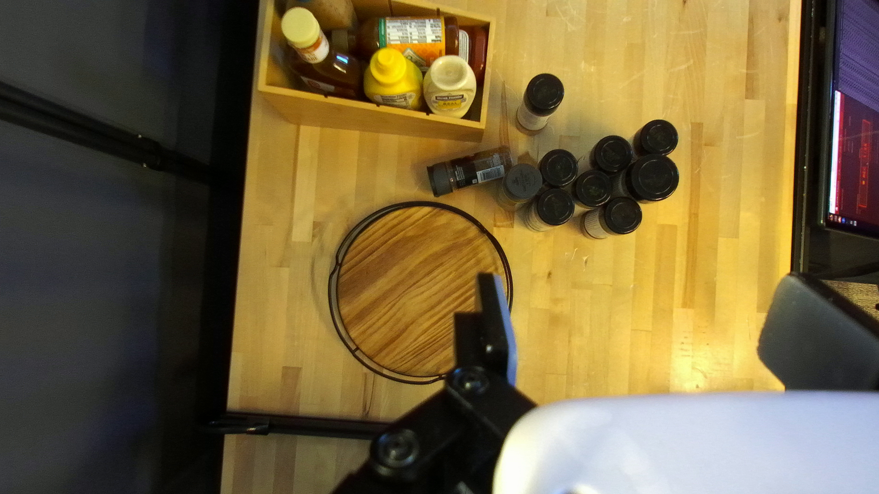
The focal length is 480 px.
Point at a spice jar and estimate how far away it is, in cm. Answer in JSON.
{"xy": [611, 220], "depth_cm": 56.4}
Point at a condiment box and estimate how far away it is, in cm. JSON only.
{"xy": [309, 109], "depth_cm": 60.4}
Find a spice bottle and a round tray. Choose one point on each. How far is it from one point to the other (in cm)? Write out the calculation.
Spice bottle: pixel (462, 172), depth ≈ 63.3 cm
Round tray: pixel (413, 254), depth ≈ 64.8 cm
Gap across the image ≈ 12.6 cm
Depth gap = 64.8 - 63.3 = 1.5 cm
Total distance = √(gap across the image² + depth gap²) = √(12.6² + 1.5²) = 12.7 cm
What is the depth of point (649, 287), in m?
0.665
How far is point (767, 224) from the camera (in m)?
0.664
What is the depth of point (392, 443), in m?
0.095
